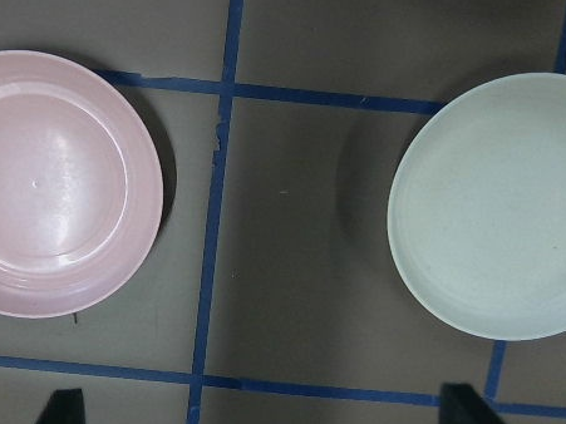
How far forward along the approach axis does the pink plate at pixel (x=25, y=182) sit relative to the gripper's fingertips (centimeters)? About 29.7 cm along the axis.
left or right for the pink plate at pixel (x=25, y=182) That's left.
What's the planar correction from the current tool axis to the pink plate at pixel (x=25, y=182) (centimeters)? It's 16.0 cm to the left and 3.0 cm up.
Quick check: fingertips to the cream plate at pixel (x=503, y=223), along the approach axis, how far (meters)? 0.291 m along the approach axis.
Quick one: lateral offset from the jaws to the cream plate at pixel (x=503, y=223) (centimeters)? From here, 20.9 cm to the right.
